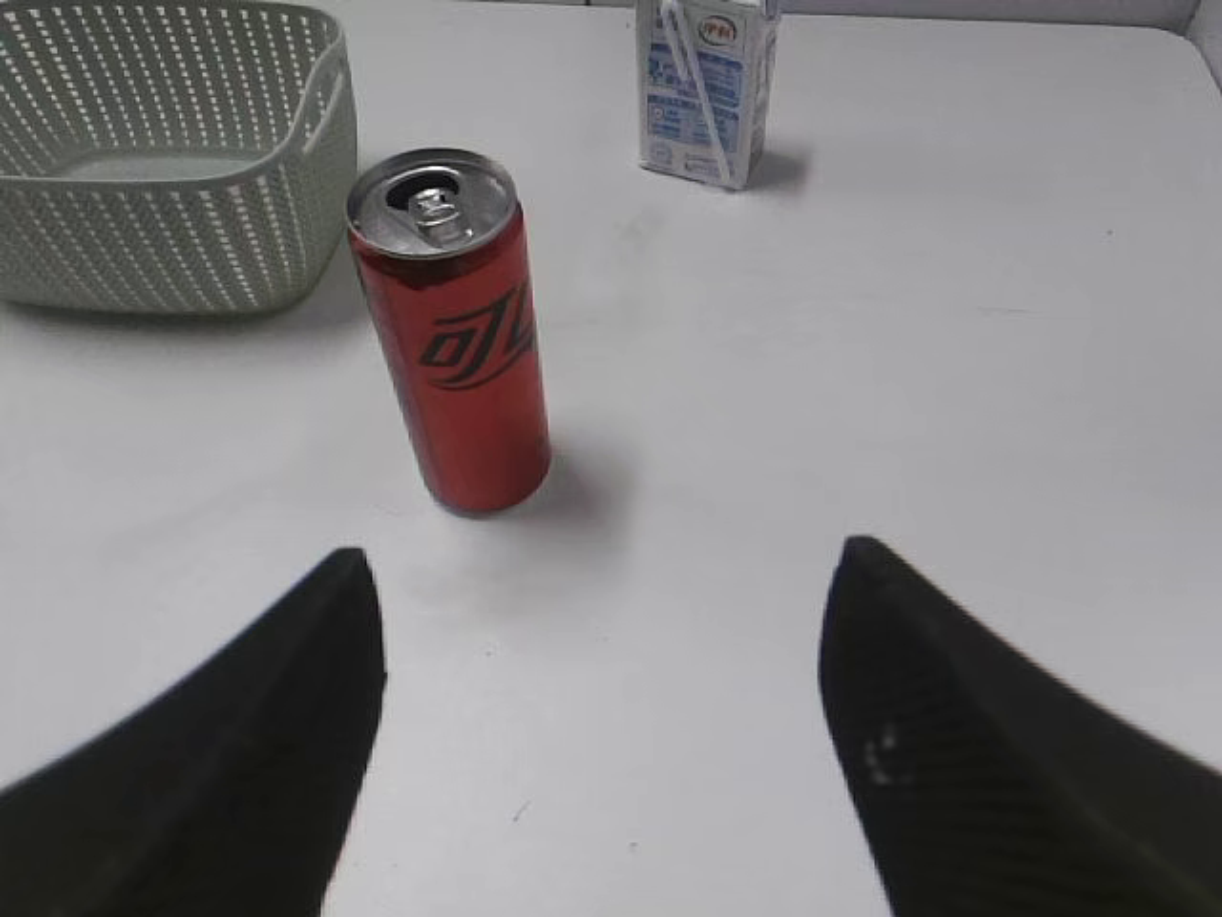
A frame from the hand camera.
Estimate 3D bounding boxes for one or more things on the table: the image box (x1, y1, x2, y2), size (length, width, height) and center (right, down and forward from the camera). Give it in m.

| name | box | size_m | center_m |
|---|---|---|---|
| red soda can | [348, 149, 550, 514] | [0.051, 0.048, 0.141] | [-0.051, -0.035, 0.341] |

